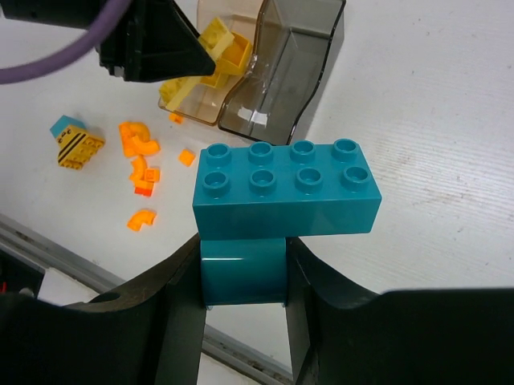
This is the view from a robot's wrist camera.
The overall length of the small teal block at (261, 190) works out to 7cm.
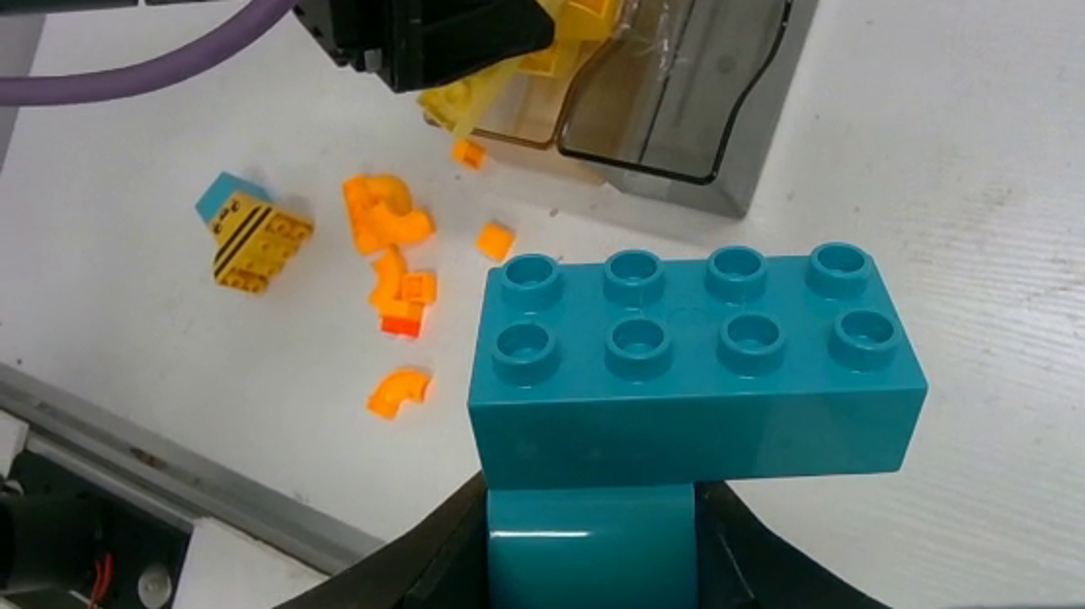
The overall length of the hollow teal brick at (631, 371) works out to 7cm.
